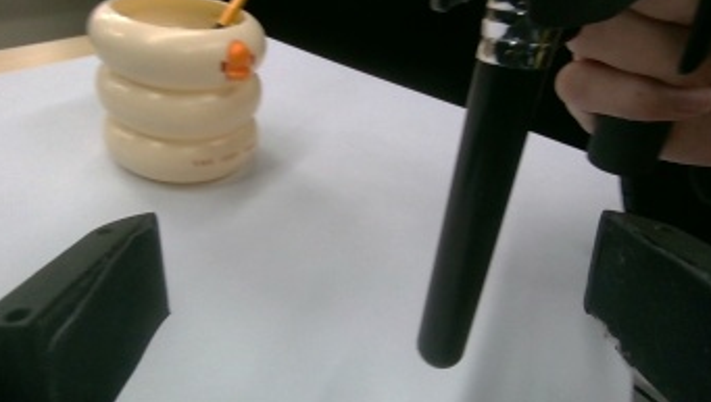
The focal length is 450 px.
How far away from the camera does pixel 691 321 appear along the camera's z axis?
0.240 feet

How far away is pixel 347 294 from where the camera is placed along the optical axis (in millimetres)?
242

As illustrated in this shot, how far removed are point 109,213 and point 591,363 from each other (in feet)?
0.901

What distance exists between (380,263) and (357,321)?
0.048 metres

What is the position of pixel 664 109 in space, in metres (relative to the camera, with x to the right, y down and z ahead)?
(0.097, -0.029, 0.147)

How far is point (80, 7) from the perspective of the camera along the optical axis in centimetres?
145.5

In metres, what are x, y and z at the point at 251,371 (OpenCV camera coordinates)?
(-0.045, 0.074, 0.193)

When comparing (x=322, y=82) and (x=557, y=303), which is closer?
(x=557, y=303)

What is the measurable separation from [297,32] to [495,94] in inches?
42.99

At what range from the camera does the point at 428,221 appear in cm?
31.1

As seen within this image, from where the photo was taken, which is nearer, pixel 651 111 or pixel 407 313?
pixel 651 111

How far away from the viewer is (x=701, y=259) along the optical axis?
0.075 m

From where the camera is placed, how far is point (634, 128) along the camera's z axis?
16.2 cm

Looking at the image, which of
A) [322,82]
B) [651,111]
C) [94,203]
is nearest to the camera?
[651,111]

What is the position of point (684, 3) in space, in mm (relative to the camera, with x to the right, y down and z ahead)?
(93, -56, 132)

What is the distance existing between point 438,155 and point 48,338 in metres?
0.360

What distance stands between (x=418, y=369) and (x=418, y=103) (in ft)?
1.075

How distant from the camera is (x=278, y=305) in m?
0.225

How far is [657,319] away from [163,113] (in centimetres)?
24.9

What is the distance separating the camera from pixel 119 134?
0.892ft

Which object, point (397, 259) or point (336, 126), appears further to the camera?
point (336, 126)

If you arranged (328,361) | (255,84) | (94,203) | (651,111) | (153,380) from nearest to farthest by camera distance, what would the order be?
1. (651,111)
2. (153,380)
3. (328,361)
4. (94,203)
5. (255,84)

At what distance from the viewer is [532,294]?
0.896 feet
